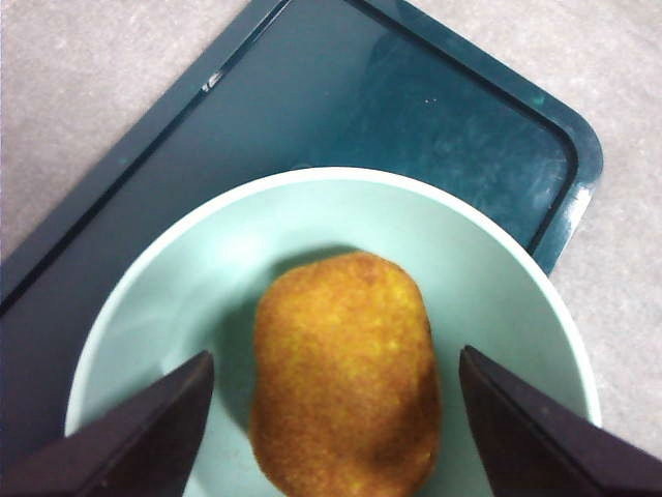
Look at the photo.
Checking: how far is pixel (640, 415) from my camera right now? 17.8 cm.
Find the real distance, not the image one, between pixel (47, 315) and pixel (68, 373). 2.2 cm.
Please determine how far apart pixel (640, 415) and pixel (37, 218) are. 23.6 cm.
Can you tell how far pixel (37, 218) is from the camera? 17.2 cm.
